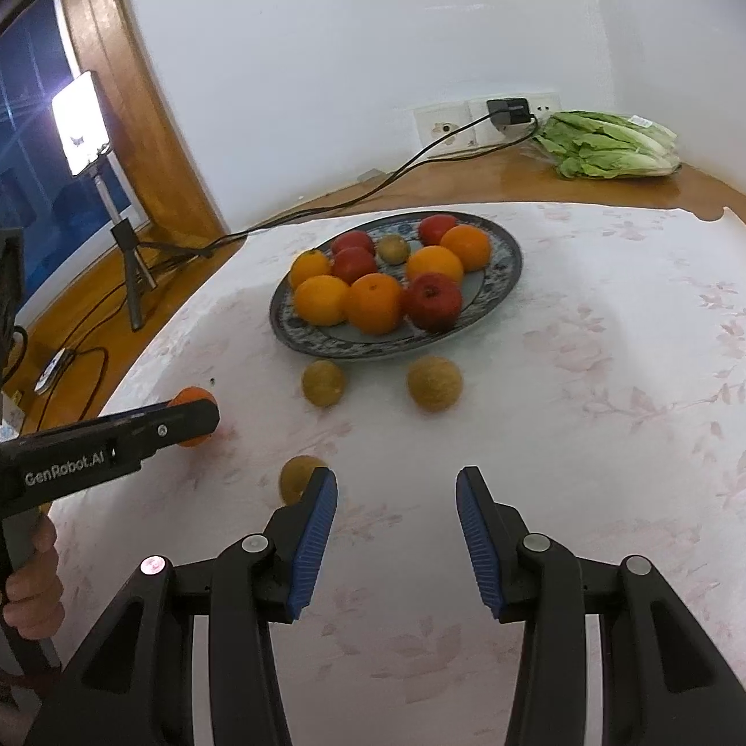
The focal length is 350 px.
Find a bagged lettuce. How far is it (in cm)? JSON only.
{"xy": [587, 143], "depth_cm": 31.0}
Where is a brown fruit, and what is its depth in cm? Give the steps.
Location: (434, 379)
Endpoints: (422, 358), (447, 408)
Span in the image = √((447 - 422)² + (408 - 358)²) = 56 px
Real span ≈ 2.5 cm
Distance from the camera = focal length · real span / span in the image = 350 · 2.5 / 56 = 15.6 cm
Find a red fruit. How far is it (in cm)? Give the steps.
Location: (431, 299)
Endpoints: (419, 328), (445, 275)
Span in the image = √((445 - 419)² + (328 - 275)²) = 59 px
Real span ≈ 3.1 cm
Distance from the camera = focal length · real span / span in the image = 350 · 3.1 / 59 = 18.4 cm
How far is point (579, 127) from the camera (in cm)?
31.7
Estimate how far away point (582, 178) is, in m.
0.33
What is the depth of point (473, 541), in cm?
8.9
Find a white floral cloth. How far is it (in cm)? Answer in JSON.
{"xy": [657, 400], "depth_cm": 13.7}
